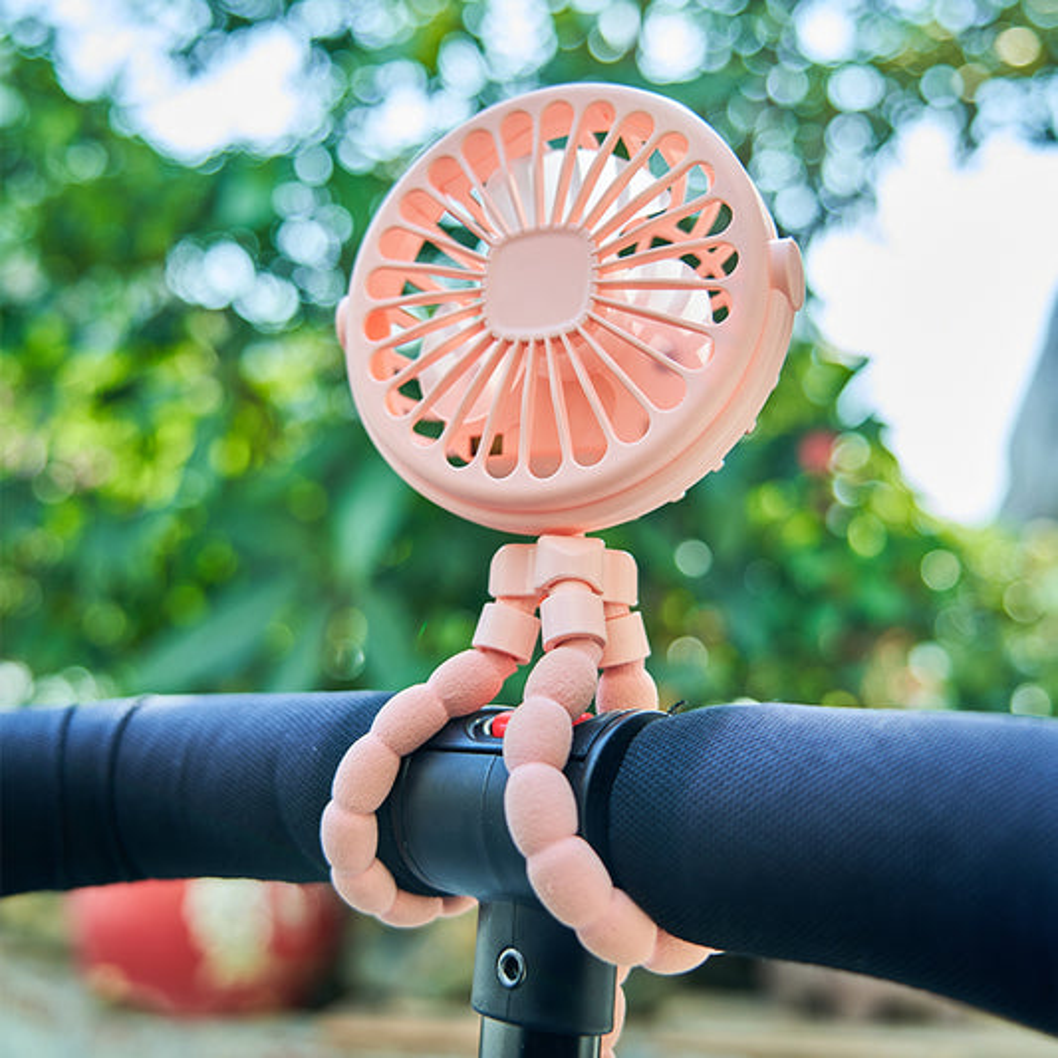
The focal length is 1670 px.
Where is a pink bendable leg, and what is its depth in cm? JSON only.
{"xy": [380, 777], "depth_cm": 36.6}
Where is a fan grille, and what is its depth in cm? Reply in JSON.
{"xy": [548, 286], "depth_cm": 37.3}
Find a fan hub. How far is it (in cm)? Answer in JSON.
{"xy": [538, 282], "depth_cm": 37.4}
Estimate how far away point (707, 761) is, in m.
0.339
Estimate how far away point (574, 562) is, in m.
0.373
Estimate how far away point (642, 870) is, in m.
0.336
